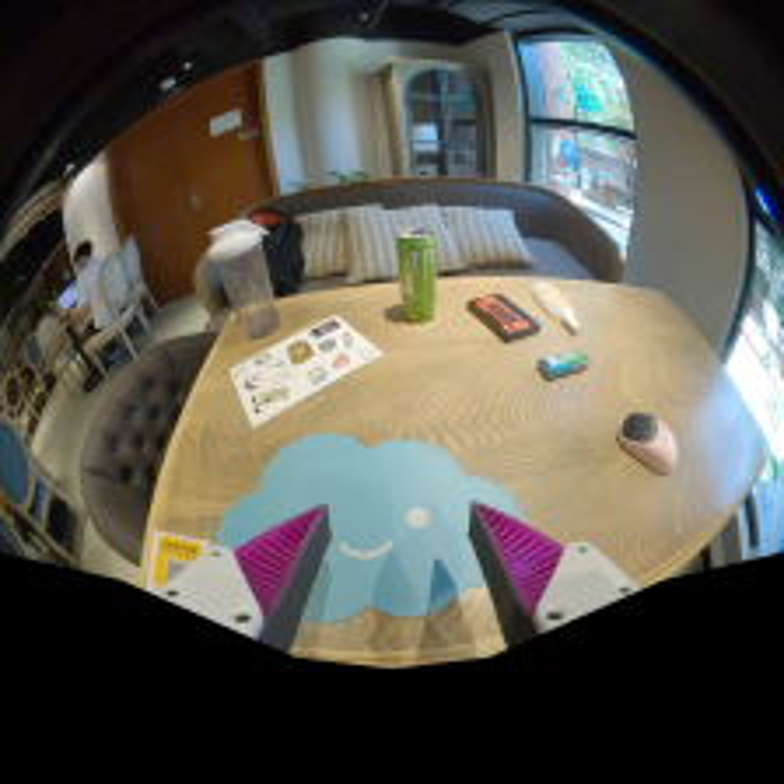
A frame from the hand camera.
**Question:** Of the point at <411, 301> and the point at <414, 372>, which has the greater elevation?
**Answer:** the point at <411, 301>

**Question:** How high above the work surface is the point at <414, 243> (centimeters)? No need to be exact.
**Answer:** approximately 14 centimetres

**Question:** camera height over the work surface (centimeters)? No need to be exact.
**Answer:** approximately 29 centimetres

